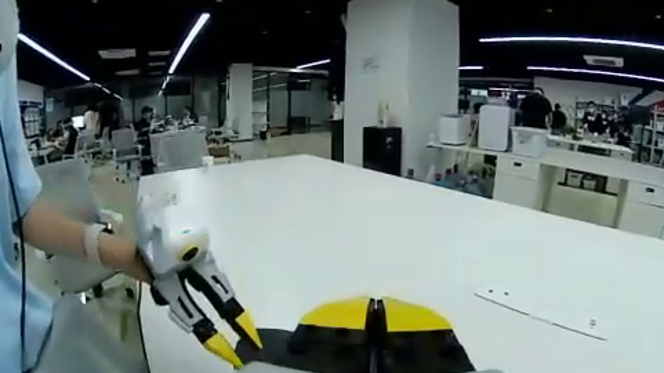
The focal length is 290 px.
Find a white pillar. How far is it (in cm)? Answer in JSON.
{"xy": [402, 28], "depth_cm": 281.9}
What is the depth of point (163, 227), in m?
0.222
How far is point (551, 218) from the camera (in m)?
0.882
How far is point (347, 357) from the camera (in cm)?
6.4
